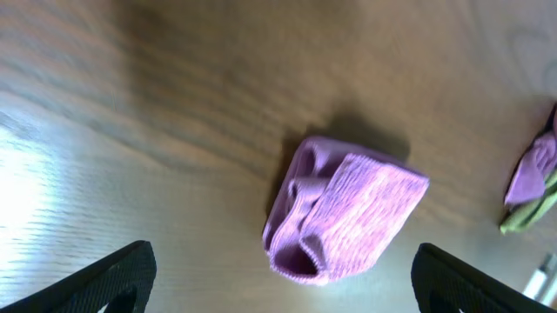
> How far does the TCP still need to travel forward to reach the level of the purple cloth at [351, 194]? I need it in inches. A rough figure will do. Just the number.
4
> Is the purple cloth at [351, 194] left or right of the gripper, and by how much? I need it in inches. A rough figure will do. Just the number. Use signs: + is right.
2
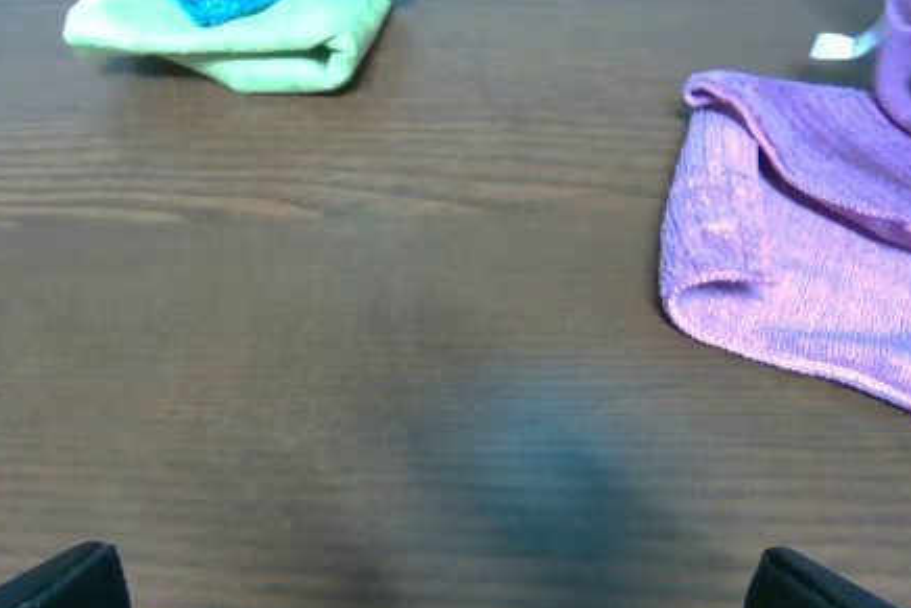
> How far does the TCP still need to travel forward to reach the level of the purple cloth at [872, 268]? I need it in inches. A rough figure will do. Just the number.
8
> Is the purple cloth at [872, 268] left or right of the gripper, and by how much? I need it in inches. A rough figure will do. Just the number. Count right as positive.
7
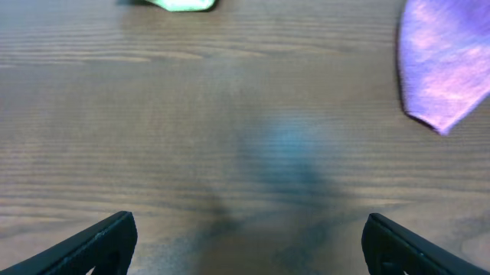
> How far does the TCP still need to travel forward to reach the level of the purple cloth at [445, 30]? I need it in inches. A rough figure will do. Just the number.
10
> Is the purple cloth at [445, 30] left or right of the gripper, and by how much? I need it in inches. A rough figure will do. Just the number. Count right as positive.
10
